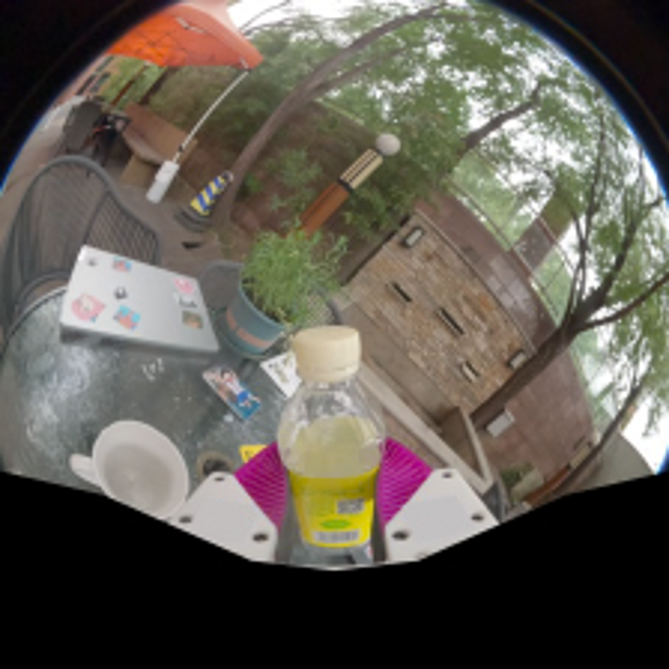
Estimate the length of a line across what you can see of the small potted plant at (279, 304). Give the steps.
Actual span ≈ 25.4 cm
Edge pixels: (262, 351), (306, 234)
Apparent span = √((306 − 262)² + (351 − 234)²) = 125 px
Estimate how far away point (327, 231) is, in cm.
313.2
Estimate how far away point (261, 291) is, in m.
0.479
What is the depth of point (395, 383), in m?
3.616
